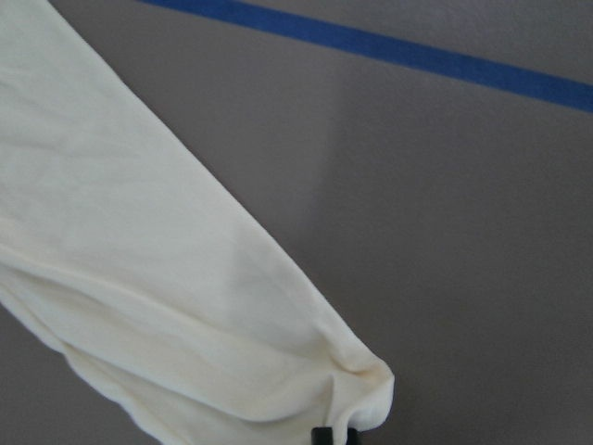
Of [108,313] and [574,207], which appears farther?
[108,313]

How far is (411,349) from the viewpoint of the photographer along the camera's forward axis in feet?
0.594

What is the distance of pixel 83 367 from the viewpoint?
20.3cm

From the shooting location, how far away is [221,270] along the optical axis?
0.628 feet

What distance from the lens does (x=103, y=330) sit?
0.200 metres

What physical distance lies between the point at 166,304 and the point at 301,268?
0.064m

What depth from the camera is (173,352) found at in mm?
194

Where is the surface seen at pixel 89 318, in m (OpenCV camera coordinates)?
(-0.098, 0.046, 0.201)

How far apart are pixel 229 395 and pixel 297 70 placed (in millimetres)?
146

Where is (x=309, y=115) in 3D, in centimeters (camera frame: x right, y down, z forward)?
(0.5, -4.6, 18.7)

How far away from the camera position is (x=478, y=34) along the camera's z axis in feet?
0.574

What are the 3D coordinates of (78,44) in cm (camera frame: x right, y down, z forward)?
(-10.5, -8.4, 20.4)

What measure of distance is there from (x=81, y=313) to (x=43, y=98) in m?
0.105

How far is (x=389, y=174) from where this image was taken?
0.596ft

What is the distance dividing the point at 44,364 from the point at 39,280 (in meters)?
0.042

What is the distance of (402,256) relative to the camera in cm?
18.1

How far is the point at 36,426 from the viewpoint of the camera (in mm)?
210

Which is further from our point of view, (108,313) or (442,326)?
(108,313)

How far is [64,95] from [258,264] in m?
0.125
